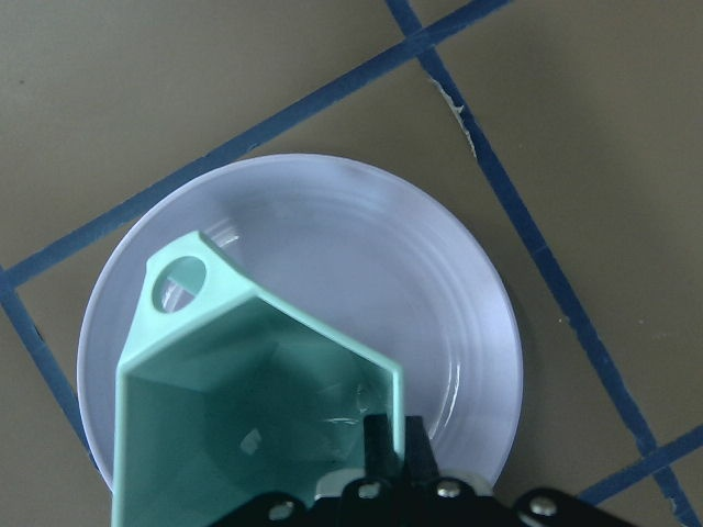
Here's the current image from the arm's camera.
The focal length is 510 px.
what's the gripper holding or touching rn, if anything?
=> The gripper appears to be holding the wall of a mint green cup-like container.
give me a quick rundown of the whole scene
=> A mint green, angular cup-like container with a round hole in its handle is at the gripper, over a pale lavender-white round plate. The plate sits on a brownish surface marked with crossing lines of blue tape, one of which is slightly torn.
Along the viewing direction, how far away is the surface at <438, 394> in m? Roughly is fine.
=> Somewhere near 0.25 m.
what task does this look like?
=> Moving a cup onto or off a plate
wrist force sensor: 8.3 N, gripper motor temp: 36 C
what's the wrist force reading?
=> The wrist force sensor reads 8.3 N.
